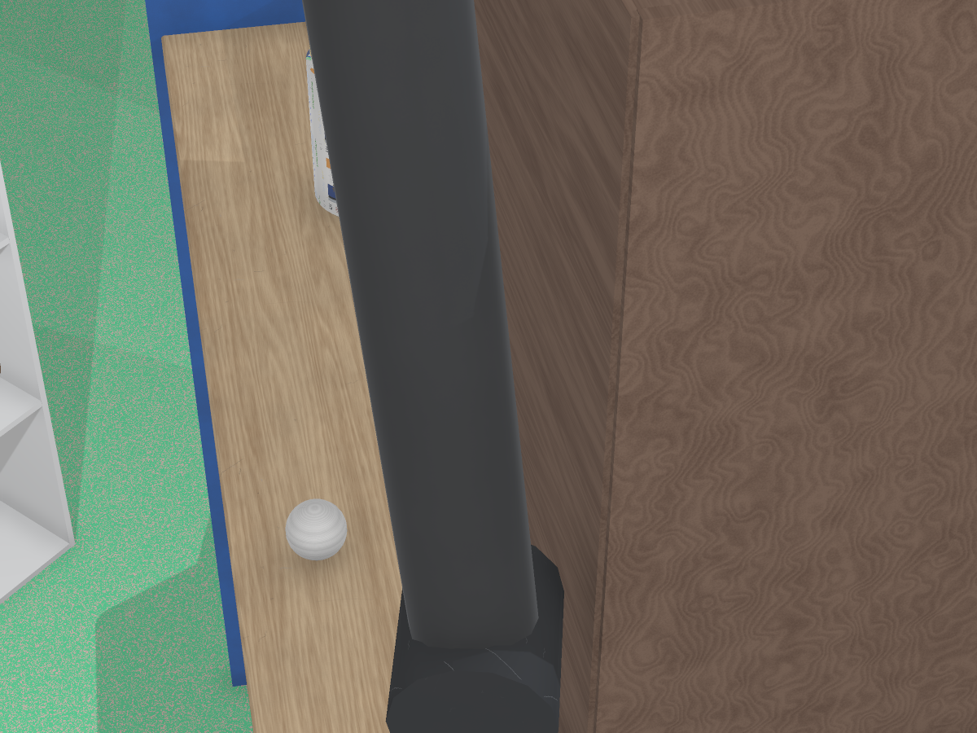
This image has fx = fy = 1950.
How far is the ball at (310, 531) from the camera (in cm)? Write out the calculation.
Real size ≈ 3.8 cm
Edges: (289, 542), (343, 515)
Size in the image = √((343 - 289)² + (542 - 515)²) = 60 px
Distance = focal length · real size / size in the image = 1950 · 3.8 / 60 = 123.5 cm
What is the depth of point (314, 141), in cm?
151.1
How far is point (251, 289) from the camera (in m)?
1.477
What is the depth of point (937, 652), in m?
1.090
